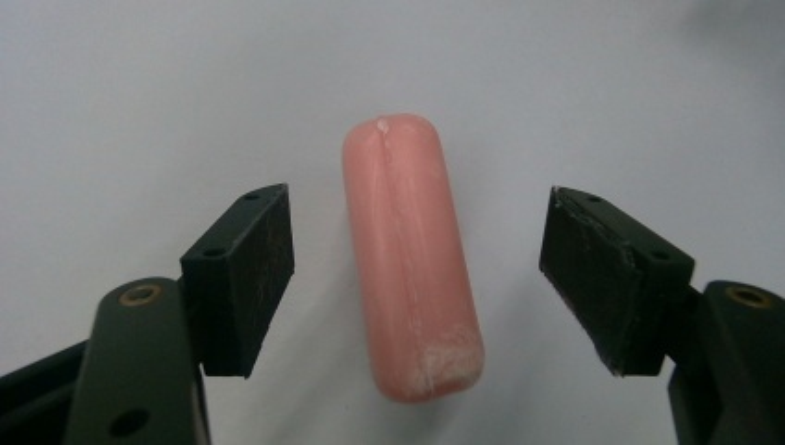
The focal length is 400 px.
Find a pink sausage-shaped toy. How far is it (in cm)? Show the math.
Location: (417, 303)
Edges: (383, 117), (434, 398)
Size in pixels = sqrt((434 - 383)**2 + (398 - 117)**2) = 286 px
Physical size ~ 7.8 cm
Depth = focal length * physical size / size in pixels = 400 * 7.8 / 286 = 10.9 cm
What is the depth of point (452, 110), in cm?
17.5
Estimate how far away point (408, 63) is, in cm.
18.0
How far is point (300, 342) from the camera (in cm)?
14.8
